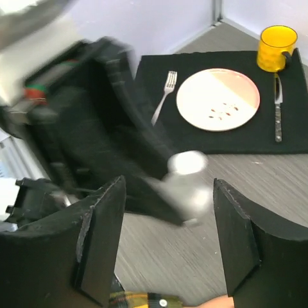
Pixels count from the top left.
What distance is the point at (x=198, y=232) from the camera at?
49 centimeters
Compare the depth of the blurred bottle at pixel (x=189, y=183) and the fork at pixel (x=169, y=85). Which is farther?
the fork
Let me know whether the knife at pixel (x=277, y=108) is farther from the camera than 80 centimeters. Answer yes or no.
no
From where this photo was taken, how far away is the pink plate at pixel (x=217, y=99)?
63 centimeters
